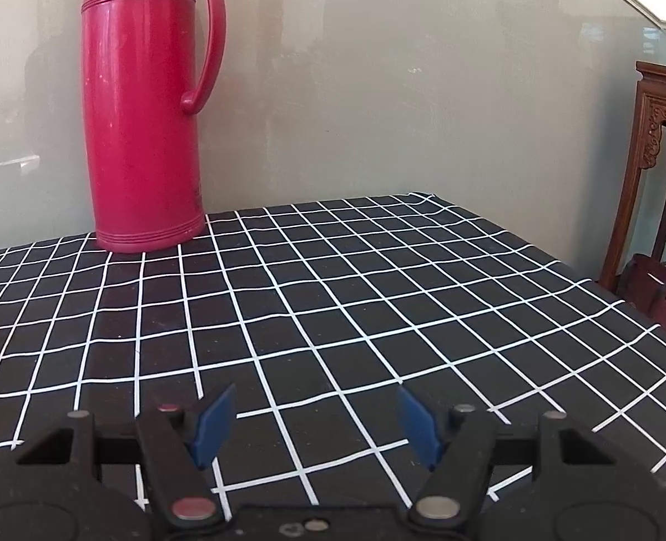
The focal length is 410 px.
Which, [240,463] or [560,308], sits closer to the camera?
[240,463]

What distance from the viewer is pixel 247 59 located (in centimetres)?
47.1

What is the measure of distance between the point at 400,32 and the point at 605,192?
0.673 meters

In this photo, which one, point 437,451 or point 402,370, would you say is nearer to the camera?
point 437,451

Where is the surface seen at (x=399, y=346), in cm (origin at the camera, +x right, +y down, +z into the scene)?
(4.4, 5.0, 26.6)

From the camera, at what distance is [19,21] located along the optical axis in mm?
329

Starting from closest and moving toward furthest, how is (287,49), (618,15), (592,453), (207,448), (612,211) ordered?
(592,453), (207,448), (287,49), (618,15), (612,211)

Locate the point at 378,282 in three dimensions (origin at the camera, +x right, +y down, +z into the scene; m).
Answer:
(0.039, 0.010, 0.350)

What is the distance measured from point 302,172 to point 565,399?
1.458 ft

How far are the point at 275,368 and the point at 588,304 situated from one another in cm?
27.5

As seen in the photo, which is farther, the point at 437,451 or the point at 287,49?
the point at 287,49

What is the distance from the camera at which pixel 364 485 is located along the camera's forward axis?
167mm

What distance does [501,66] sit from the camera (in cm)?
61.0

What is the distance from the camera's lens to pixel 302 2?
18.26 inches

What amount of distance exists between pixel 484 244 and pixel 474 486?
410 millimetres

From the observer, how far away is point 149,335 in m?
0.265

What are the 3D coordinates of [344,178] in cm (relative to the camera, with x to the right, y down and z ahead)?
(1.8, -13.3, 58.6)

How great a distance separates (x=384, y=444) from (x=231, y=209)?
1.385 feet

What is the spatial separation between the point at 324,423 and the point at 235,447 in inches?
1.87

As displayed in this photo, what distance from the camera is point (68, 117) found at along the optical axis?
410 mm

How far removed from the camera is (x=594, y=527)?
4.4 centimetres

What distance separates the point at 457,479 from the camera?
6.2 cm

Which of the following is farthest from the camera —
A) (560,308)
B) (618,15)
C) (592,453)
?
(618,15)
